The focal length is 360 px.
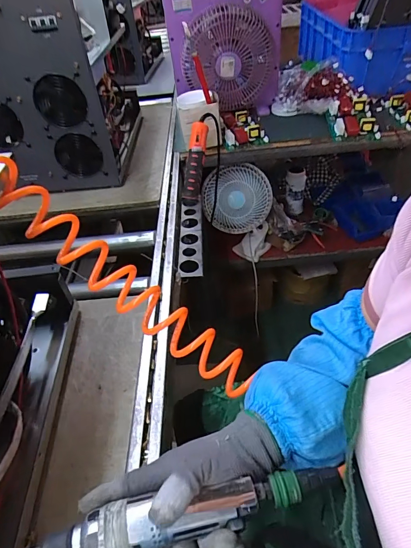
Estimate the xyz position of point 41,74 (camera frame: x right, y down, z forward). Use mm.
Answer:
(-325, -396, 700)

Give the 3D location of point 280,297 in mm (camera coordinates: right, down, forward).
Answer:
(296, 92, 1409)

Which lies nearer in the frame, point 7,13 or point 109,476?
point 109,476

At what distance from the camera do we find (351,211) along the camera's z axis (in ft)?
4.04

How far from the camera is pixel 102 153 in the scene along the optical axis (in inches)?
33.81

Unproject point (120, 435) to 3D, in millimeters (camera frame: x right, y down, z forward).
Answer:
(-111, 209, 469)

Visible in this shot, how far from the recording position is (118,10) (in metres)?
0.86

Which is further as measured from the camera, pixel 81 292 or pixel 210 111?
pixel 210 111

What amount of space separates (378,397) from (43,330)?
1.673ft

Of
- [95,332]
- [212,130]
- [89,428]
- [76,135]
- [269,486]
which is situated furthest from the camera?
[212,130]

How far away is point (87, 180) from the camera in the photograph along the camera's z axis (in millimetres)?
880

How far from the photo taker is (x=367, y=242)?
120.5cm

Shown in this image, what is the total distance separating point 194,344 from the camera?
43.0 cm

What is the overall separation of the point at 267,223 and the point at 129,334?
764 mm

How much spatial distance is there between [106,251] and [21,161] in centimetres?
55.8

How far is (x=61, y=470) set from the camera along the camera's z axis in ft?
1.51

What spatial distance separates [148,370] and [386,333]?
0.36m

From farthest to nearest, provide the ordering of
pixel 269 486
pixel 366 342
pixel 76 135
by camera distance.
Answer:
pixel 76 135
pixel 366 342
pixel 269 486

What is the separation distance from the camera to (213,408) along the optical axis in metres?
0.60

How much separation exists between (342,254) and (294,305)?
301mm

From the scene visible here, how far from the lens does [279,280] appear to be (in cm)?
137.0

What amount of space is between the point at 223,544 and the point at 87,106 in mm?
788

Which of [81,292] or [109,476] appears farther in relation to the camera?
[81,292]
